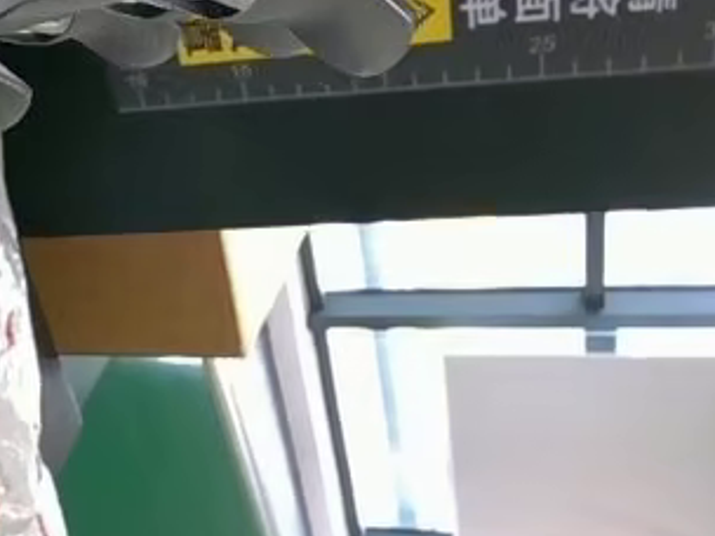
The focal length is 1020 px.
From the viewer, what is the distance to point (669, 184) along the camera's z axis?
360 mm

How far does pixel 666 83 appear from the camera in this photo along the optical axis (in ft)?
1.121

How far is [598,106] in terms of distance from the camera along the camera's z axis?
349 mm

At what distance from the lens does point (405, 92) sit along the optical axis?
14.13 inches

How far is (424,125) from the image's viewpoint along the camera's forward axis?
1.196 feet

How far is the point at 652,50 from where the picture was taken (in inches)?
13.23
